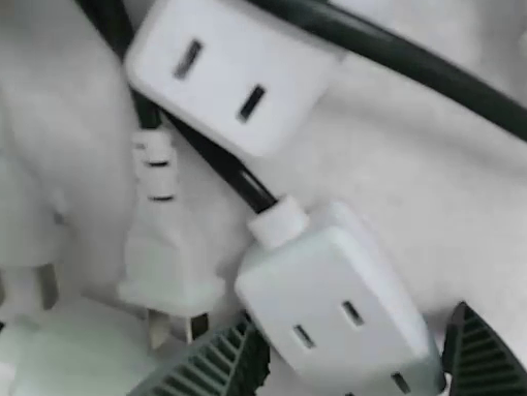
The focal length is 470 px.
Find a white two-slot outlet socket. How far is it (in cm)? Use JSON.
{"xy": [337, 323], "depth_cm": 10.9}
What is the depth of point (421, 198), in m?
0.105
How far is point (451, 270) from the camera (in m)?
0.113
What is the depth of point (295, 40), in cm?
7.8
